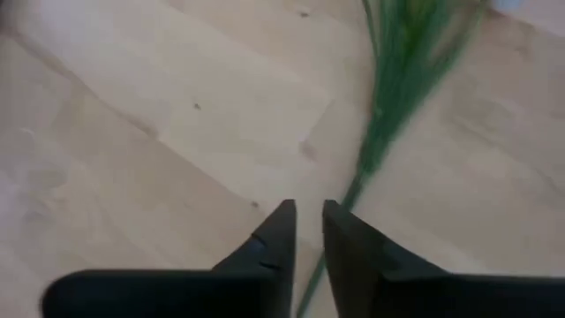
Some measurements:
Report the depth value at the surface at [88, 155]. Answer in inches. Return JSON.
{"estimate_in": 8.3}

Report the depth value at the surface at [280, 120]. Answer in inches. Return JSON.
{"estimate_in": 7.5}

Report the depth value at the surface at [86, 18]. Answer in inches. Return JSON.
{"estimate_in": 8.7}

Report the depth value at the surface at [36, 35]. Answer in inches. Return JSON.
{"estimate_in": 9.0}

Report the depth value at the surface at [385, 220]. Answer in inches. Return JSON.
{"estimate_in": 6.8}

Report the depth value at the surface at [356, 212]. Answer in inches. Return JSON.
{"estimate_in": 6.9}

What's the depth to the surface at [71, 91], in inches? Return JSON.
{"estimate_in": 8.6}

